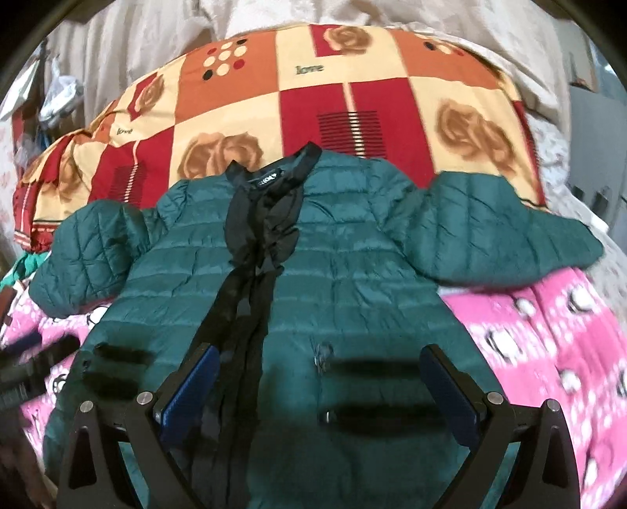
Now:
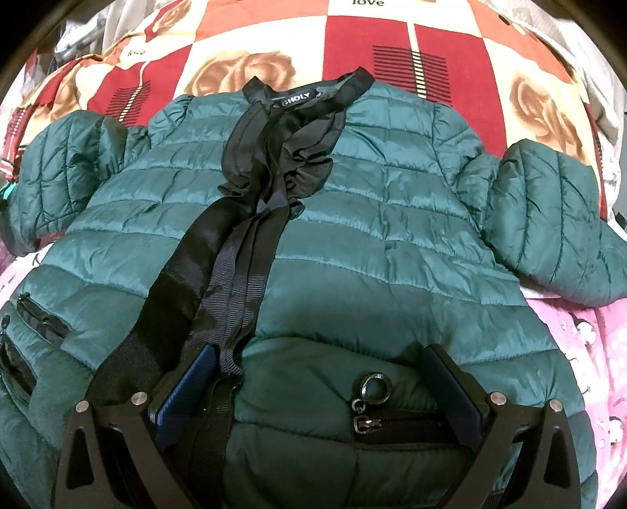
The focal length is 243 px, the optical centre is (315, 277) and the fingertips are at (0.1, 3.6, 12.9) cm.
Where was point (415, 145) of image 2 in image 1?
[354, 203]
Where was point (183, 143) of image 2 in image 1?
[193, 225]
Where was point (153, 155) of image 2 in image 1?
[173, 237]
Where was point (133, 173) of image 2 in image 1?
[162, 252]
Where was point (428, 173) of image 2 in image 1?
[365, 222]
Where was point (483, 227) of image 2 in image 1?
[405, 253]
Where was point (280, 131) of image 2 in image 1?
[260, 210]
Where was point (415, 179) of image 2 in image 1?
[355, 230]
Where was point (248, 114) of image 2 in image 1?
[235, 198]
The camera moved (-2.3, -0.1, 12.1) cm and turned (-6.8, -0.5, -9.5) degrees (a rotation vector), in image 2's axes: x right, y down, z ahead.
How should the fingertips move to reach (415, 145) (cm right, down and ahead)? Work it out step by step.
Same point in image 1: (354, 203)
Lens distortion: too large to triangulate
Estimated depth ≈ 21.5 cm
Right of the camera ≈ 10.7 cm
Down from the camera ≈ -14.1 cm
Offset = (right, down, depth) − fingertips = (10.7, -14.1, 21.5) − (0.1, 3.6, 12.9) = (10.6, -17.7, 8.6) cm
Would the fingertips close on that exact spot? no
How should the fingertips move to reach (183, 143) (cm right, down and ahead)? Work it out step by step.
Same point in image 1: (193, 225)
Lens distortion: too large to triangulate
Estimated depth ≈ 21.8 cm
Right of the camera ≈ -15.3 cm
Down from the camera ≈ -15.5 cm
Offset = (right, down, depth) − fingertips = (-15.3, -15.5, 21.8) − (0.1, 3.6, 12.9) = (-15.4, -19.1, 8.9) cm
Would the fingertips close on that exact spot? no
